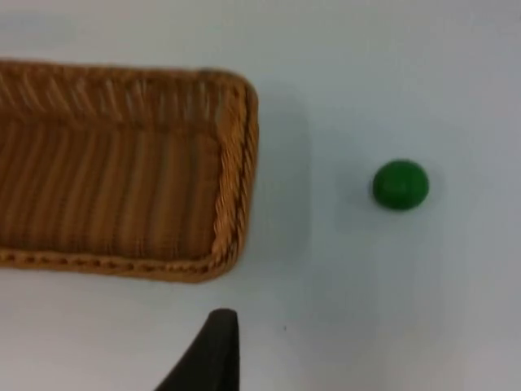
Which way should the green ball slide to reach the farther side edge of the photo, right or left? left
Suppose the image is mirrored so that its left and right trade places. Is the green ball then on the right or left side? left
